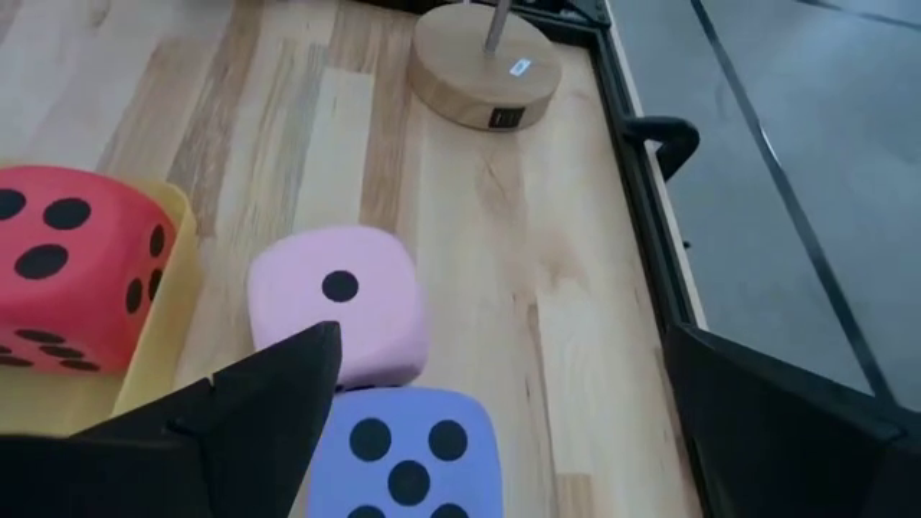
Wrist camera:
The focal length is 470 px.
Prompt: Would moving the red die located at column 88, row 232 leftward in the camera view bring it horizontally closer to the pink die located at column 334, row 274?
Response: no

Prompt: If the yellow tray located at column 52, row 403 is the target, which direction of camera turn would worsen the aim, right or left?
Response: right

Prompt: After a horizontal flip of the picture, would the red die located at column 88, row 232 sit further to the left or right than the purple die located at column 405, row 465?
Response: right

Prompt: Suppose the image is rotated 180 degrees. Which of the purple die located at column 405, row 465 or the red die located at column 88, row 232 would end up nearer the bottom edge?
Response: the red die

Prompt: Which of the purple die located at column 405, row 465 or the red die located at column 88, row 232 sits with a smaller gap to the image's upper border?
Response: the red die

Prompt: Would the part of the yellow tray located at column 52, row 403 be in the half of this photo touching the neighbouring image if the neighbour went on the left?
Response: yes

